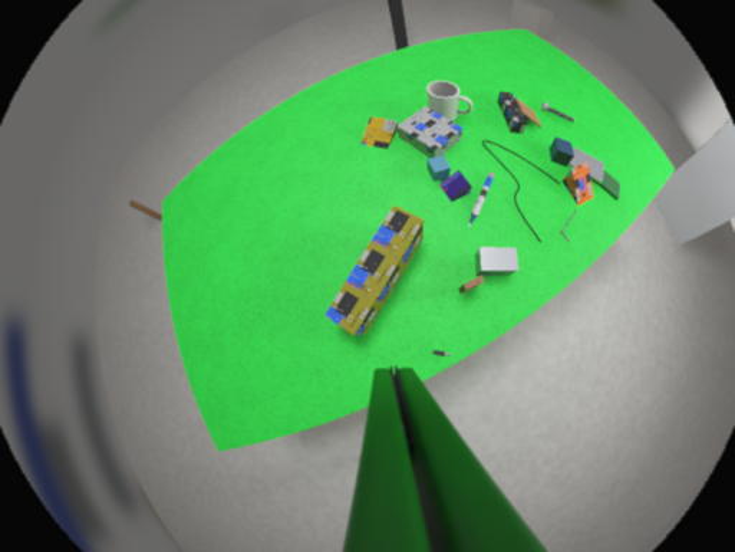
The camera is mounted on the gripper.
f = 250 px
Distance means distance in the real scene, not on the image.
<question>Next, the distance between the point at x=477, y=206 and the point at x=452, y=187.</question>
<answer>63 mm</answer>
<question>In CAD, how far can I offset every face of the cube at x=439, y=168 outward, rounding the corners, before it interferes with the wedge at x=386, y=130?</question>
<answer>106 mm</answer>
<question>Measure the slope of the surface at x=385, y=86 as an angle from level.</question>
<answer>0 deg</answer>
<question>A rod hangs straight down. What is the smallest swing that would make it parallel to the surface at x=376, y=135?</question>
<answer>67 deg</answer>
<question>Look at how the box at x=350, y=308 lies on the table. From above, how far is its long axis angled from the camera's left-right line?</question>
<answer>58 deg</answer>
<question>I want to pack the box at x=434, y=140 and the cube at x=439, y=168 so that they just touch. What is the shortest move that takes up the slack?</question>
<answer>14 mm</answer>
